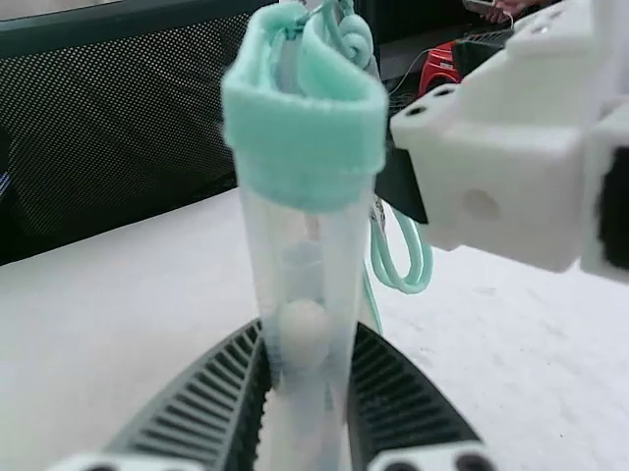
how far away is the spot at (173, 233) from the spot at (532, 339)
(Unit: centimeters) ~30.8 centimeters
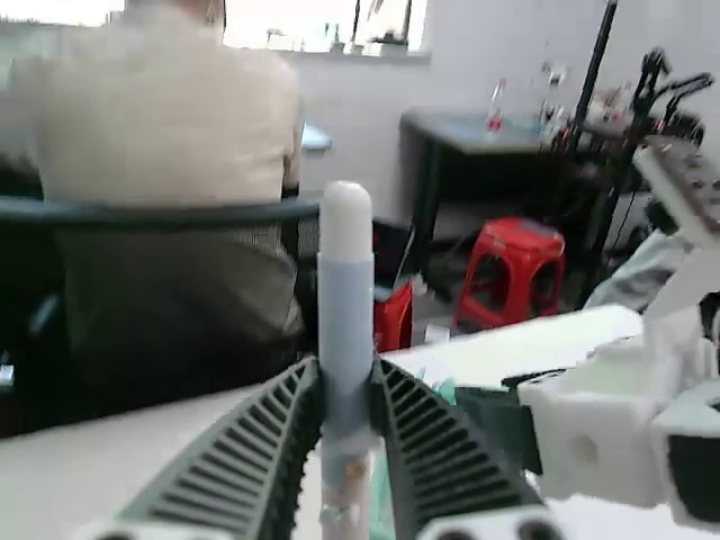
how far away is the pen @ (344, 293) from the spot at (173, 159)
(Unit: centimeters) ~62.7 centimeters
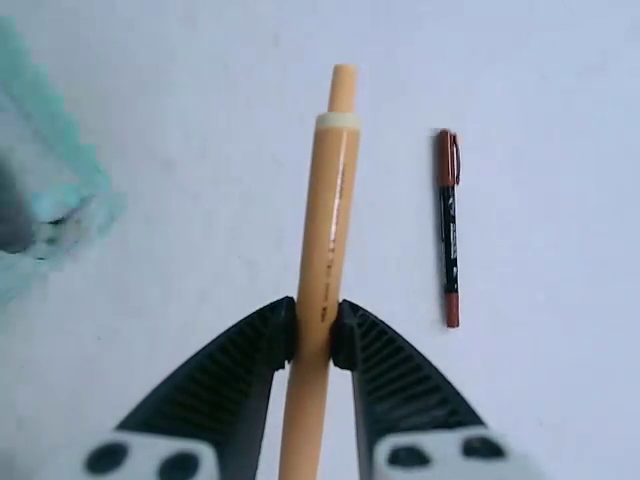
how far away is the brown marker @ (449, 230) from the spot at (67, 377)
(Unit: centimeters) ~27.6 centimeters
